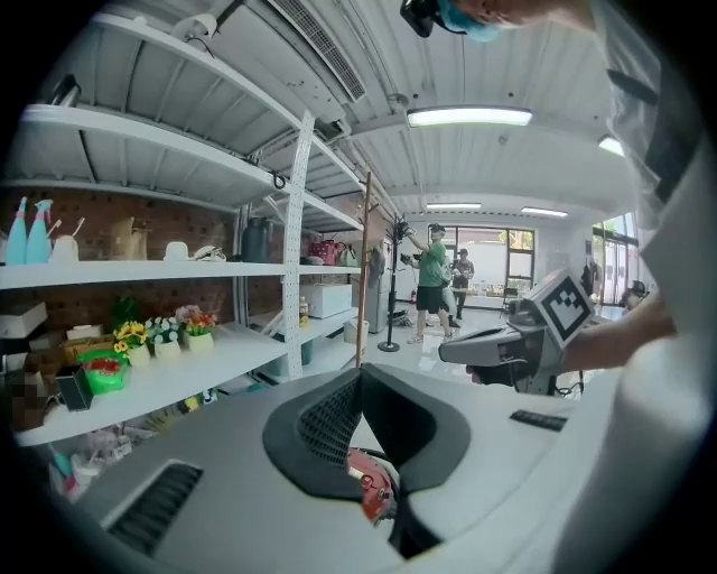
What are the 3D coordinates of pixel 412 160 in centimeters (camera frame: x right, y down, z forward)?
(84.7, -203.6, 231.3)

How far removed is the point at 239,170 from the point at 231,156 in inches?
2.62

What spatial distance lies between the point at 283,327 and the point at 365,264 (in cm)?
64.8

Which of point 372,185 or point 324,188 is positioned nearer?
point 324,188

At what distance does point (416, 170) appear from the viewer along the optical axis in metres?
2.564

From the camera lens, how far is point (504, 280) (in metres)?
4.397

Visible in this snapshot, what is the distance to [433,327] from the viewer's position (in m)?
2.949

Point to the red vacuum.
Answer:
(374, 493)

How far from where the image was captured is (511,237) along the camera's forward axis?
4.179 m

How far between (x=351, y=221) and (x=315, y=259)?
499mm

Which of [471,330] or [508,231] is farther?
[508,231]

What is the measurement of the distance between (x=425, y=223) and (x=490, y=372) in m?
5.588

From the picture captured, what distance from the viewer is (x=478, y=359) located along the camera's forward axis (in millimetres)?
163

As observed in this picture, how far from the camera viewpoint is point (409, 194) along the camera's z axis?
3.274 meters

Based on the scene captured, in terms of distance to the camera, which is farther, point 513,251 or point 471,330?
point 513,251

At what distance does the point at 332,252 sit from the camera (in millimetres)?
1382

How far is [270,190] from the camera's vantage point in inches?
28.75

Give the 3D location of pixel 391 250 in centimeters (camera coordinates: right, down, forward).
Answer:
(51.5, -59.2, 275.4)
